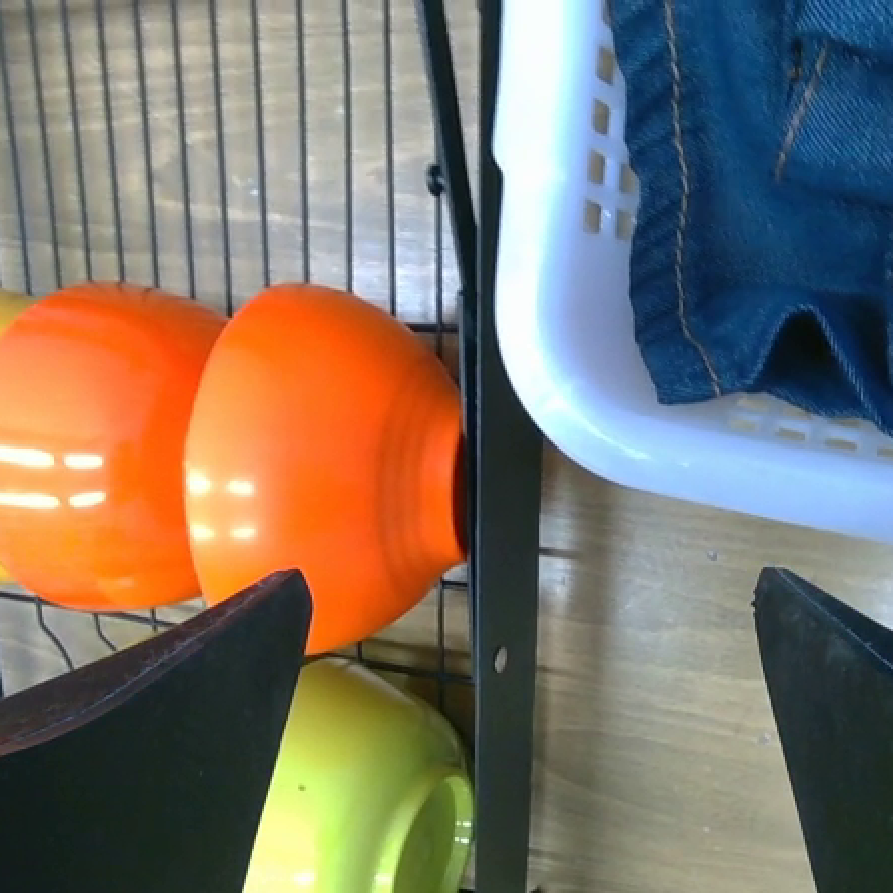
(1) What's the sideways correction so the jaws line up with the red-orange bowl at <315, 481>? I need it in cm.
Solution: 5.4 cm left
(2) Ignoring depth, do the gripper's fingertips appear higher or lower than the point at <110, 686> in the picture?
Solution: higher
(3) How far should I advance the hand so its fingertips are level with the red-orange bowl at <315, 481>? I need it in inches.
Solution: 1.8 in
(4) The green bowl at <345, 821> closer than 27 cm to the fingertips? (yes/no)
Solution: yes
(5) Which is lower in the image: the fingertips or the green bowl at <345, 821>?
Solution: the green bowl at <345, 821>
